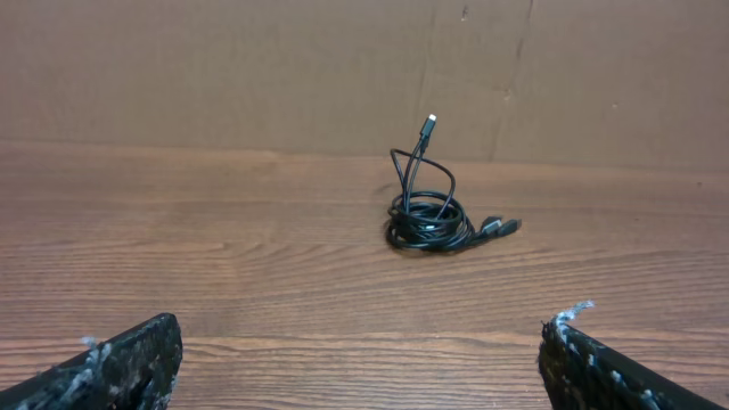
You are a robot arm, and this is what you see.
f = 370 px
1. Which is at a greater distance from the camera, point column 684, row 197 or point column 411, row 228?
point column 684, row 197
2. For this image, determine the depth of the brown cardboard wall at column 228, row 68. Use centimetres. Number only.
54.0
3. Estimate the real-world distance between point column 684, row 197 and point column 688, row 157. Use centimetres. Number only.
15.9
